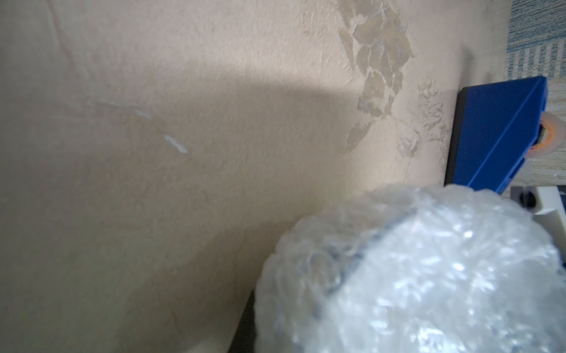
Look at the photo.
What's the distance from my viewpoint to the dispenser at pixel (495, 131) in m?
0.225
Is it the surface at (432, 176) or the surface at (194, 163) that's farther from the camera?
surface at (432, 176)
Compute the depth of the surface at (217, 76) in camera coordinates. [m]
0.079
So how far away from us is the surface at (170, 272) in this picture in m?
0.078
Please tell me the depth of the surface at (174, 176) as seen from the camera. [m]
0.075
